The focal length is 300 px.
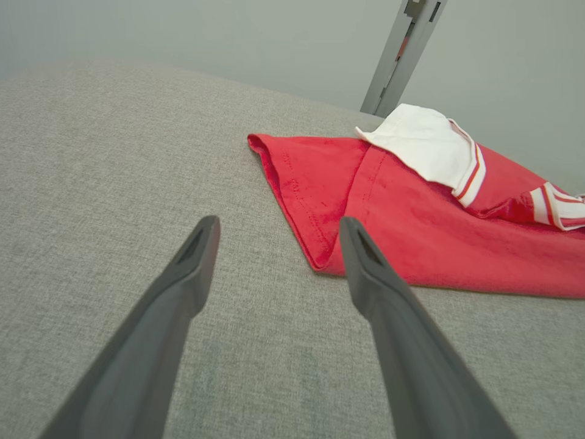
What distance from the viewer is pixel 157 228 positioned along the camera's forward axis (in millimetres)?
179

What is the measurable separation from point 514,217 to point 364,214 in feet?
0.444

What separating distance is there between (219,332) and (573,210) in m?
0.302

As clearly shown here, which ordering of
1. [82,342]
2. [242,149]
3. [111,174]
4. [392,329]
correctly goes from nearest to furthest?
[392,329] < [82,342] < [111,174] < [242,149]

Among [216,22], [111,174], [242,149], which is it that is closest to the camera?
[111,174]

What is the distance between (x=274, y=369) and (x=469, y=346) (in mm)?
115

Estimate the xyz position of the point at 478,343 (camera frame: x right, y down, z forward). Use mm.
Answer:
(108, 72, 179)

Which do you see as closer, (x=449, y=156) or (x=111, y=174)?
(x=111, y=174)

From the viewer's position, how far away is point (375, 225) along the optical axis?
0.693 ft

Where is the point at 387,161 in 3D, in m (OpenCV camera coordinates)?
(0.087, -0.054, 0.274)

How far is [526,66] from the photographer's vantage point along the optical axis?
0.605 m

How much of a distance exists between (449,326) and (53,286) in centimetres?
22.2

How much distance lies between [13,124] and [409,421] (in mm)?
322

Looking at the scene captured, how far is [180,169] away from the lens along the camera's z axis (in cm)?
22.1

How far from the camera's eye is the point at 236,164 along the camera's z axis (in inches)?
9.43

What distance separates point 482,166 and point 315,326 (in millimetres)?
217

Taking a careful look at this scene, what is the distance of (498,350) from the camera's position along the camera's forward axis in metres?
0.179

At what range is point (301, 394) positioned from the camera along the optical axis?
14.1 cm

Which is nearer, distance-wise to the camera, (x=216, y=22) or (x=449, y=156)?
(x=449, y=156)

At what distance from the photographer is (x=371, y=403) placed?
14.6cm

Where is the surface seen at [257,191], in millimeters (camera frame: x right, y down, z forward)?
(-26, -22, 223)

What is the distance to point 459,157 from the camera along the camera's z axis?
0.927ft
